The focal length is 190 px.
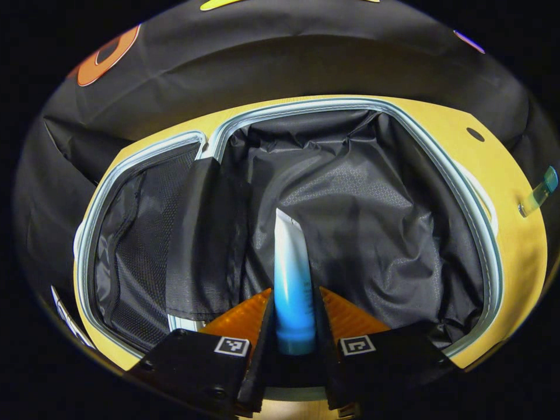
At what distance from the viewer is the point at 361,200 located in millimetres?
175

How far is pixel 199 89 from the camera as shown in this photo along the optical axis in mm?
280

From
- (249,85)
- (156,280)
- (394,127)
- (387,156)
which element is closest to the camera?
(156,280)

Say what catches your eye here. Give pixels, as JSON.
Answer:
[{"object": "mesh pocket", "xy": [136, 245]}, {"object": "pale wooden table", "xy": [515, 233]}]

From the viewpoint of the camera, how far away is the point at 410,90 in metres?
0.253

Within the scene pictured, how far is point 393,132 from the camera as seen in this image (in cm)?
17.1

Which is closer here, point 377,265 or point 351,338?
point 351,338

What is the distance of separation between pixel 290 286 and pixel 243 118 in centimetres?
20.2

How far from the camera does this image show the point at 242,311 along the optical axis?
102mm

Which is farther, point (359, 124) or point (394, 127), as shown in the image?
point (359, 124)

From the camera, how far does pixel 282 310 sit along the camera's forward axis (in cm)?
10.6

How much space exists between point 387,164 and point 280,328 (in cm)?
21.7

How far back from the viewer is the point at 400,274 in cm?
12.8

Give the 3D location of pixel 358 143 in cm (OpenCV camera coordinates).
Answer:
(10.1, -10.0, 21.4)

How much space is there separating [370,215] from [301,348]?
0.144m

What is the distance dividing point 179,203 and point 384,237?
183mm

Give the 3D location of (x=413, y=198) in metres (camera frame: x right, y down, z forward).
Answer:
(0.138, -0.015, 0.155)

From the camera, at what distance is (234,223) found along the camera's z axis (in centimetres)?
15.8
